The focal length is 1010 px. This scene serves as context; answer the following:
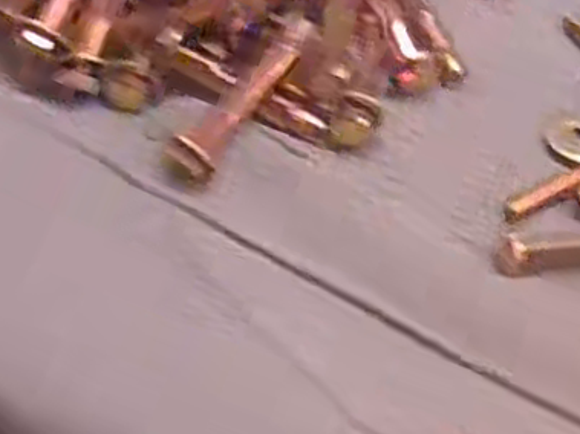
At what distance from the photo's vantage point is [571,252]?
0.305 metres

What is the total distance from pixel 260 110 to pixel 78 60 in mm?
62

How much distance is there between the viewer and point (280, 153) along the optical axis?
33.2cm

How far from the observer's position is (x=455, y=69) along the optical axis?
0.347m

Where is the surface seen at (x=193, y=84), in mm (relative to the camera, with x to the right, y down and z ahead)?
(-33, -45, 344)

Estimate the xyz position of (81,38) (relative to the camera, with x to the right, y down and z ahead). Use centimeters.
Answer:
(-6.9, -6.0, 34.1)

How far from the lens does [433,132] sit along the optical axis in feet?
1.124

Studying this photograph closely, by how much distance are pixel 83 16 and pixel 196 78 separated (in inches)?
1.69

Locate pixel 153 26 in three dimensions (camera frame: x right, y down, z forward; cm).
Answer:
(-4.6, -6.5, 34.3)

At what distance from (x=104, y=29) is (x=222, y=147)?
0.058 meters

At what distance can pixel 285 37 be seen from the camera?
1.094 feet

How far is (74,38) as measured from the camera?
340 mm

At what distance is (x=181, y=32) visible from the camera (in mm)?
340

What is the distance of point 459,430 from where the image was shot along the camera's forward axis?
28.8 centimetres

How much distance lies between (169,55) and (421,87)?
0.086 m

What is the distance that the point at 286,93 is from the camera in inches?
13.25
